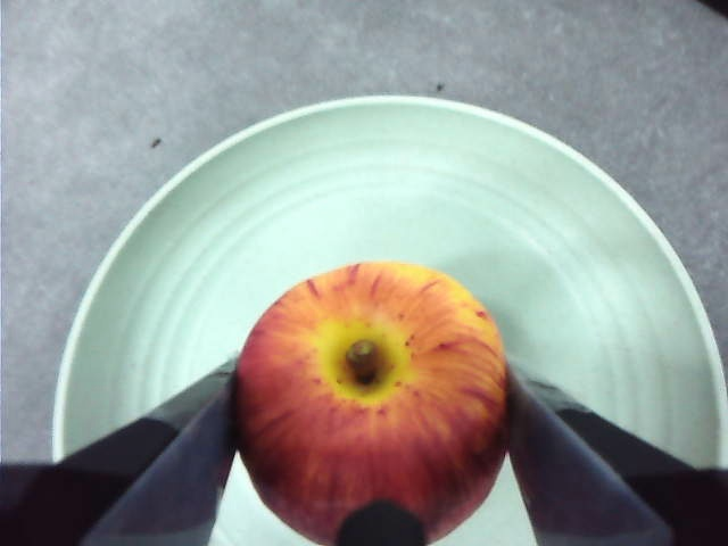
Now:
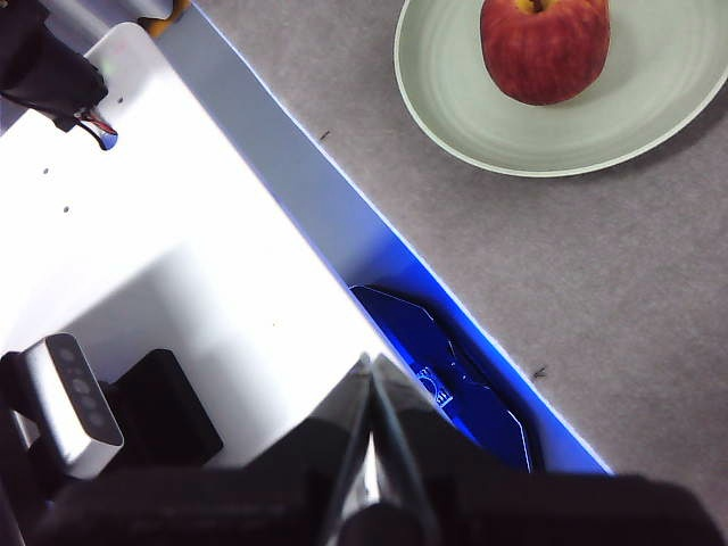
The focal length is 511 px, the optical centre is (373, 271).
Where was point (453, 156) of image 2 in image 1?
out of view
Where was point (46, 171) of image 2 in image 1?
out of view
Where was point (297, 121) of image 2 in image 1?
out of view
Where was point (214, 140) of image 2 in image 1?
out of view
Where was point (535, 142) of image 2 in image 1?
out of view
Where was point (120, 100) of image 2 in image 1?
out of view
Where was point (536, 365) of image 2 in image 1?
out of view
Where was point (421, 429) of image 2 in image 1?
on the gripper
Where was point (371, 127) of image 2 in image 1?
hidden
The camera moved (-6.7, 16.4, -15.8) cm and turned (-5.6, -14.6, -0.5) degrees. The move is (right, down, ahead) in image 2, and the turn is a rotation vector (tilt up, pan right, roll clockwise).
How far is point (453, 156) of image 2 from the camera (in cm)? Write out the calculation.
In image 1: out of view, so can't triangulate
Depth ≈ 33.6 cm
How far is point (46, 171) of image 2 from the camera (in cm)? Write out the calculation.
In image 1: out of view, so can't triangulate
Depth ≈ 45.6 cm
